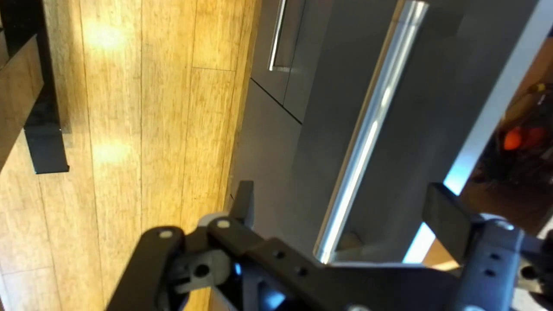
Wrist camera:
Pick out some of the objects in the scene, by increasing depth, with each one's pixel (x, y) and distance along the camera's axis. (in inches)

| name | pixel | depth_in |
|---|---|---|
| orange object | [513, 140] | 14.4 |
| black metal furniture leg | [22, 20] | 24.7 |
| dark gray cabinet | [278, 26] | 27.1 |
| silver metal handle | [271, 67] | 28.7 |
| dark gray cabinet | [265, 151] | 33.3 |

